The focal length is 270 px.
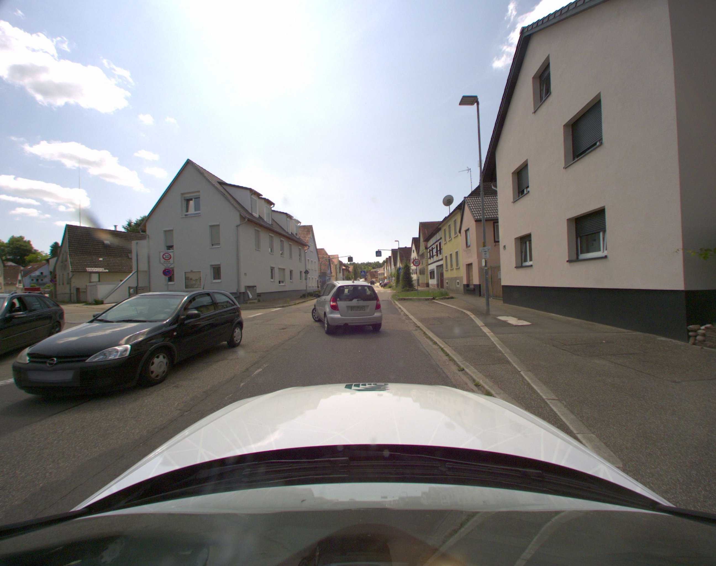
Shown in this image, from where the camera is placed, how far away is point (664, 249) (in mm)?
5246

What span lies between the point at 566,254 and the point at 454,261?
1732 cm

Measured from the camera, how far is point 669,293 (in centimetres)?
518

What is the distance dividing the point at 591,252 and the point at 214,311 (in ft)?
32.0

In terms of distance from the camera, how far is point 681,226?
499 centimetres

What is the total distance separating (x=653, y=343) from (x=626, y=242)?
2341mm

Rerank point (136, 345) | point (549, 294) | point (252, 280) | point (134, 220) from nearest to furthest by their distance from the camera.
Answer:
point (136, 345)
point (549, 294)
point (252, 280)
point (134, 220)

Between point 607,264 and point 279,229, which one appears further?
point 279,229

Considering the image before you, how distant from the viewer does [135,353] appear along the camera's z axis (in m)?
3.97

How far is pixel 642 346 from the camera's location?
15.9 feet

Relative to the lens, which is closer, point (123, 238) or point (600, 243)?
point (600, 243)

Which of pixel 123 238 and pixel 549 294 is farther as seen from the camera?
pixel 123 238

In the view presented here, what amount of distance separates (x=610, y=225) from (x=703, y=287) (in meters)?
2.13

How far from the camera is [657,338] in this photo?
5.23m

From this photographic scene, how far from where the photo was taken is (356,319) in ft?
25.7

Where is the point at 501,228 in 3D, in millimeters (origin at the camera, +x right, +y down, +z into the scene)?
(6705, -2503, 12985)

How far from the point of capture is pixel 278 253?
26911 millimetres

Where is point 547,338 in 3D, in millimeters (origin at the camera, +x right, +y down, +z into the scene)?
(4076, 1234, 5903)

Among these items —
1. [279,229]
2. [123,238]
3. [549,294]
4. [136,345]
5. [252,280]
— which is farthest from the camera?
[123,238]

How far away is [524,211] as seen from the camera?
10646 mm

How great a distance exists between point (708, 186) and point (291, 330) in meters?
9.94

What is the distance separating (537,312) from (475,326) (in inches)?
114

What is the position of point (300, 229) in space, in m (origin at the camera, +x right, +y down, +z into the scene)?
(-9.23, -7.65, 39.80)
